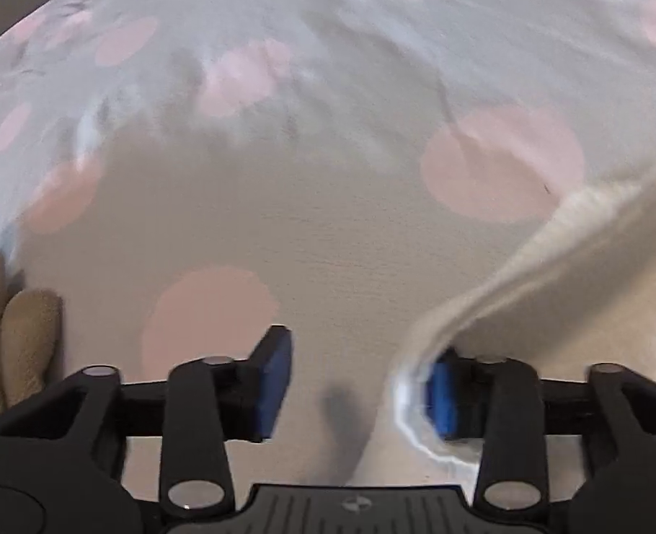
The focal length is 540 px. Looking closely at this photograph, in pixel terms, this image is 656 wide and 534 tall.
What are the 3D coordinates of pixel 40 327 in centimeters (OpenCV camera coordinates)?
(-15.6, 3.6, 26.3)

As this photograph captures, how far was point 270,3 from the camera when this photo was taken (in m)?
0.376

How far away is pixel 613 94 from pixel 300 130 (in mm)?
162

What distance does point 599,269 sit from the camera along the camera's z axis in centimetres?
15.3

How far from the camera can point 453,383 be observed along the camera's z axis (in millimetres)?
104

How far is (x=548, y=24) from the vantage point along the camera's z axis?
25.5cm

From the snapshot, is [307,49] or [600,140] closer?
[600,140]

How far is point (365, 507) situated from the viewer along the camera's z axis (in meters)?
0.063

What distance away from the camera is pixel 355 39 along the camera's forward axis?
30.8 centimetres

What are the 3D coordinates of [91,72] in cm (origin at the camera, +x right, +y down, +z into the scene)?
(-22.3, -17.5, 44.6)

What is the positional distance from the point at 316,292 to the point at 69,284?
162mm

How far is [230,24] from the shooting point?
1.256 feet

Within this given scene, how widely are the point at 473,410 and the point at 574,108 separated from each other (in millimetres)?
177

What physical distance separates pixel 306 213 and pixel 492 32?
0.145 meters

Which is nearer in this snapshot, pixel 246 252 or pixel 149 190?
pixel 246 252

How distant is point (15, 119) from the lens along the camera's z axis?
47.6 centimetres

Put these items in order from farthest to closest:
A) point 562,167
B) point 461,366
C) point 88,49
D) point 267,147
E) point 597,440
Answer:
point 88,49
point 267,147
point 562,167
point 461,366
point 597,440

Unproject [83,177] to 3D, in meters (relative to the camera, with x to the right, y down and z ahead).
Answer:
(-0.171, -0.059, 0.346)

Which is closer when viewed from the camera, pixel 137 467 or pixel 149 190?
pixel 137 467

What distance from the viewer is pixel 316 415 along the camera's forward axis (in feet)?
0.647

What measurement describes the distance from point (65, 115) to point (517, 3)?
14.65 inches

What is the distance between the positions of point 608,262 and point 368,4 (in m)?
0.253

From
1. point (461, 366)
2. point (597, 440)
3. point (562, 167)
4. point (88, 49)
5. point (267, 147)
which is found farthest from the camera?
point (88, 49)
